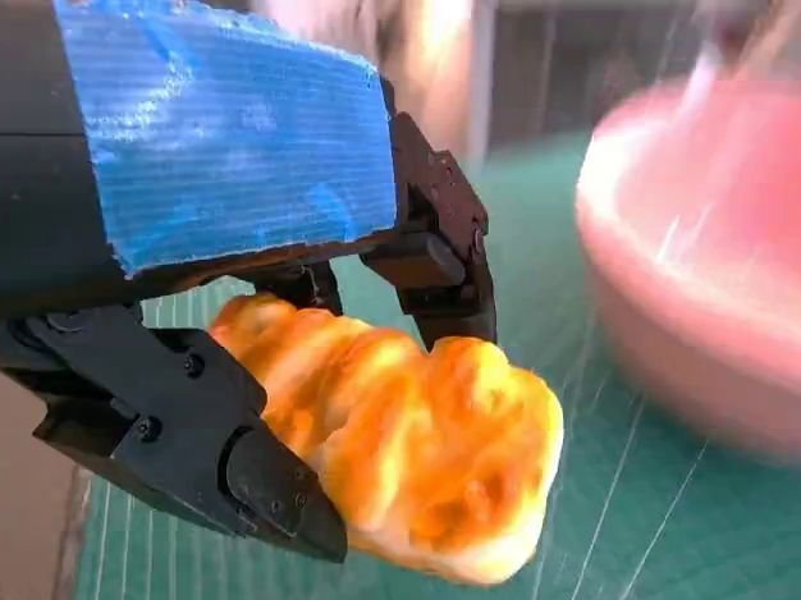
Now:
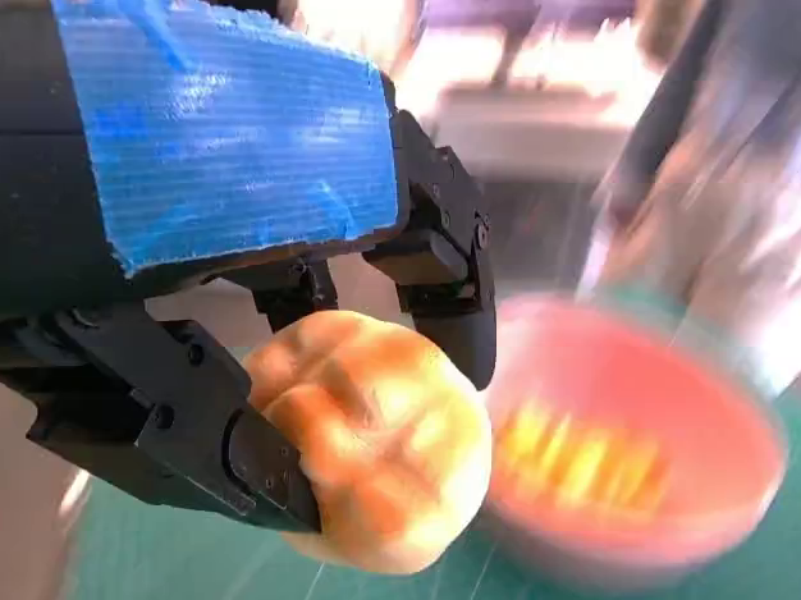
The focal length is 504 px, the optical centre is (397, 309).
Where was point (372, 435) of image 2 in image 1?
moved
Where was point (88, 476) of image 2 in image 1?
hidden
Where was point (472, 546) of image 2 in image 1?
[627, 378]
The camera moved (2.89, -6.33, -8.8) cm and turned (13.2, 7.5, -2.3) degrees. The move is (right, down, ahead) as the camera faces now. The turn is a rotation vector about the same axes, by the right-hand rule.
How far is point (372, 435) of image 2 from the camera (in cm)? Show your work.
In image 1: it moved, so can't triangulate
Depth ≈ 10.7 cm
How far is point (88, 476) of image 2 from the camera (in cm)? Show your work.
In image 1: hidden, so can't triangulate
Depth ≈ 36.9 cm
